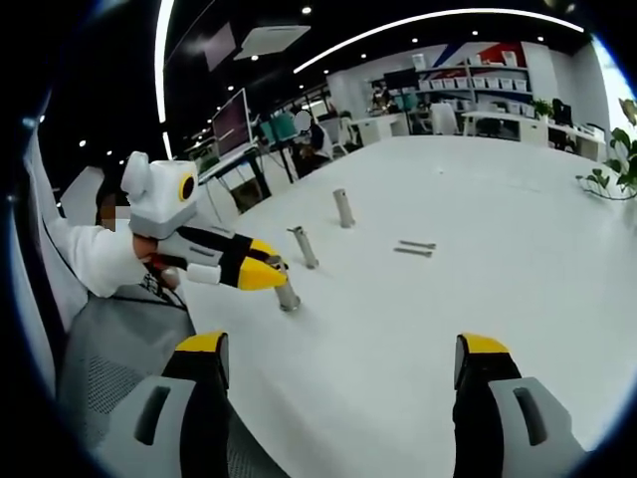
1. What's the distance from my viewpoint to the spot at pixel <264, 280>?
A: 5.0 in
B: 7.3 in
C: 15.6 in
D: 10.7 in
B
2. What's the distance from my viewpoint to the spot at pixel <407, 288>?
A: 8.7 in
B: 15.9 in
A
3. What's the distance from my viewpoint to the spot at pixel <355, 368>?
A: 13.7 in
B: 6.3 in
B
